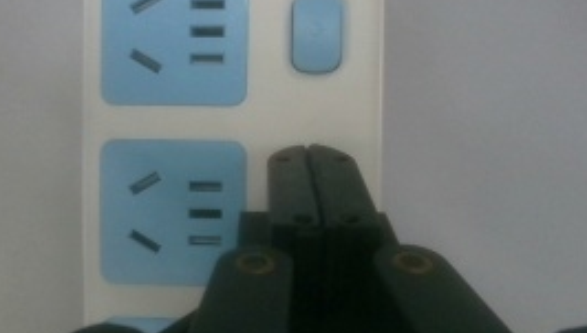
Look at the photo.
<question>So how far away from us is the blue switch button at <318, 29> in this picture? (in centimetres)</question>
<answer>about 10.8 centimetres</answer>
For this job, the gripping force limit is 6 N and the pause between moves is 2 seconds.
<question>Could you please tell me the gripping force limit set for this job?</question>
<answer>The gripping force limit for this job is 6 N.</answer>
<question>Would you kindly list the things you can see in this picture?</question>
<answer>I can see a white power strip with blue sockets and a blue switch, a dark gripper and a plain grey surface.</answer>
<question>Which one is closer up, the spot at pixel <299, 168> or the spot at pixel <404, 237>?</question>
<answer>the spot at pixel <299, 168></answer>
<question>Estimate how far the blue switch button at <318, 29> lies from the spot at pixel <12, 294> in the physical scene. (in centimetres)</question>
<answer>about 11.8 centimetres</answer>
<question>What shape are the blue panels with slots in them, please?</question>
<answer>Square with rounded corners</answer>
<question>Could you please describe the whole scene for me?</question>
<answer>A white power strip with blue socket panels and a blue switch lies on a plain greyish surface. A dark gripper reaches in from the bottom of the view with its two fingers close together, covering part of the strip.</answer>
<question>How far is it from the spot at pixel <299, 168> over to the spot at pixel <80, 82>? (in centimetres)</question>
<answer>about 8.4 centimetres</answer>
